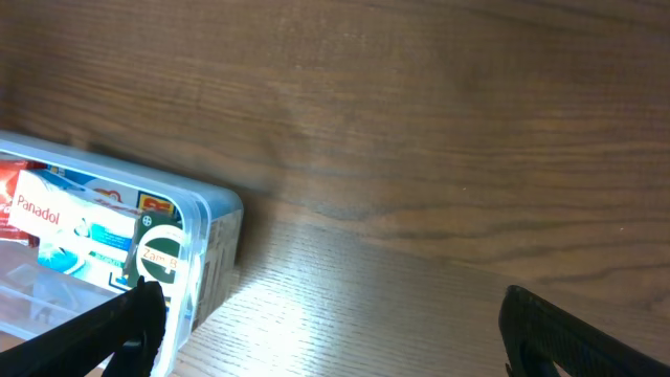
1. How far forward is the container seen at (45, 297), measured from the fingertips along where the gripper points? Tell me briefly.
The approach-axis offset between the TCP and the container seen at (45, 297) is 6.9 inches.
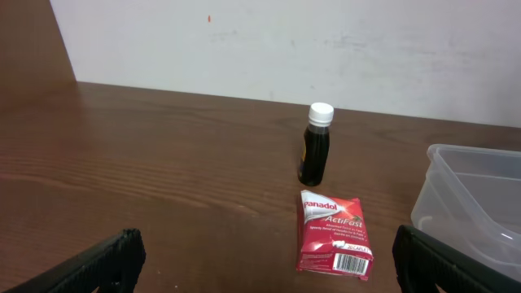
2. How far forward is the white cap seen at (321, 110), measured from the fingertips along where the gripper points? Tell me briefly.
The approach-axis offset between the TCP and the white cap seen at (321, 110) is 9.3 inches.
